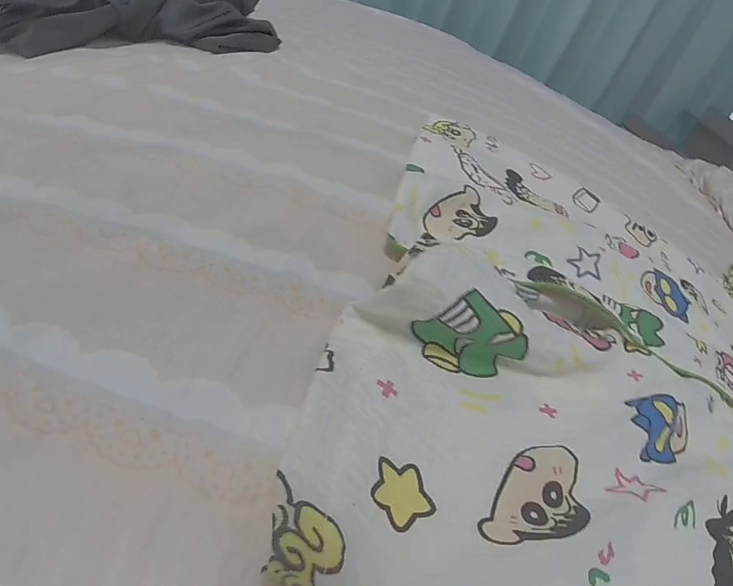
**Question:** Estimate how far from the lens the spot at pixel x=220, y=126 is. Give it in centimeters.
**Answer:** 26.5 cm.

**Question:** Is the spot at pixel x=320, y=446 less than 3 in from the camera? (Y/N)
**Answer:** N.

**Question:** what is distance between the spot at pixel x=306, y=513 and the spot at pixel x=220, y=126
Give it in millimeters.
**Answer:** 250 mm.

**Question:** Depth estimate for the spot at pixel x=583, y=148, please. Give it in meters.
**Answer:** 0.611 m.

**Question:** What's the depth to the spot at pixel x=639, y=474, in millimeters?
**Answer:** 143 mm.

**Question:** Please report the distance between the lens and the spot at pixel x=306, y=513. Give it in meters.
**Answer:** 0.094 m.

